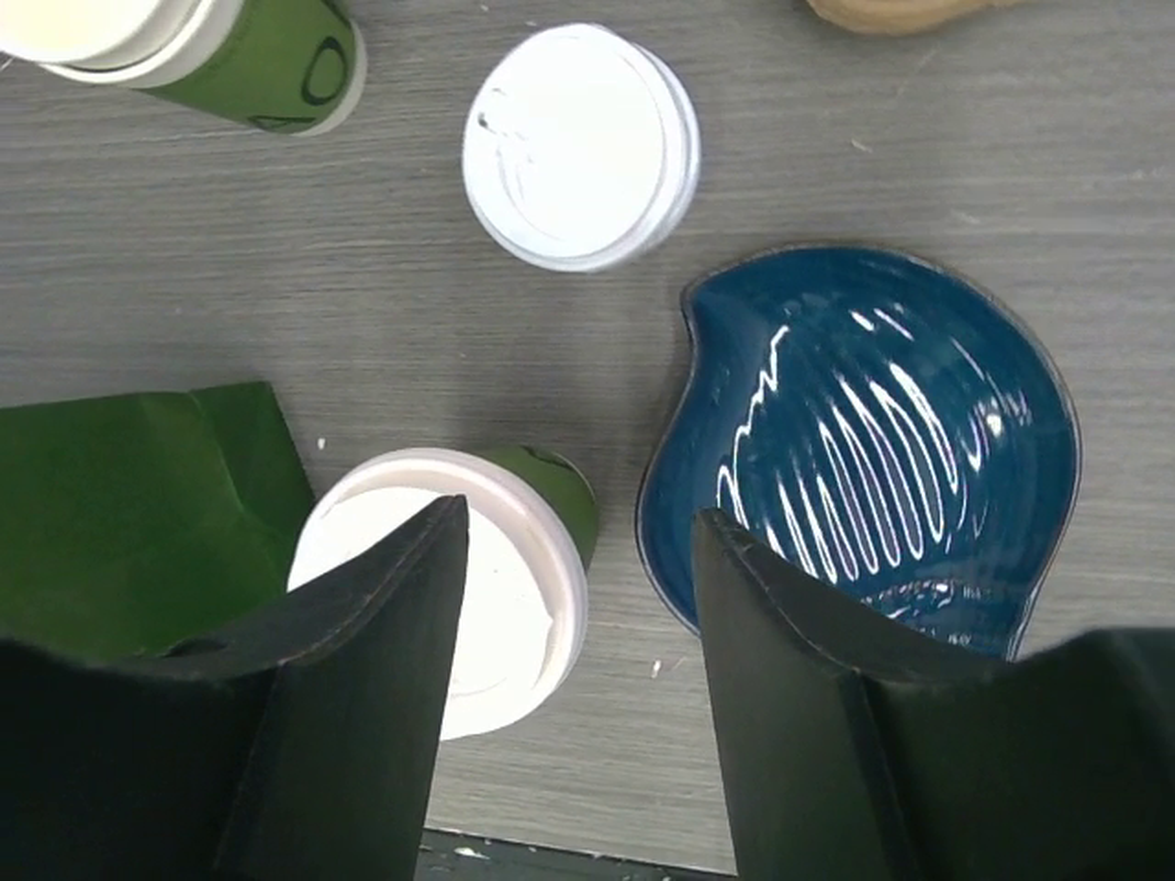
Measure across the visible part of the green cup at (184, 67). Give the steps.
Physical size ≈ 12.1 cm
Edge pixels: (44, 67), (366, 67)
Apparent size = 366 - 44 = 322 px
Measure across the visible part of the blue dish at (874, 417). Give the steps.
Physical size ≈ 14.5 cm
Edge pixels: (668, 428), (1078, 464)
Apparent size = √((1078 - 668)² + (464 - 428)²) = 412 px
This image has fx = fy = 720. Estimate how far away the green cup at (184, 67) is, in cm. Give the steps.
Depth = focal length × physical size / apparent size = 720 × 12.1 / 322 = 27.1 cm
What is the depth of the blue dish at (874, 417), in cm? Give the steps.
Depth = focal length × physical size / apparent size = 720 × 14.5 / 412 = 25.3 cm
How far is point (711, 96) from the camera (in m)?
0.287
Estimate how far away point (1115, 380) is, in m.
0.273
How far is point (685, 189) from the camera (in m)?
0.281
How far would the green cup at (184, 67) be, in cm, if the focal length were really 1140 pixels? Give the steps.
Depth = focal length × physical size / apparent size = 1140 × 12.1 / 322 = 42.8 cm
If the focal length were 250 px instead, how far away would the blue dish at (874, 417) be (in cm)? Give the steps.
Depth = focal length × physical size / apparent size = 250 × 14.5 / 412 = 8.8 cm
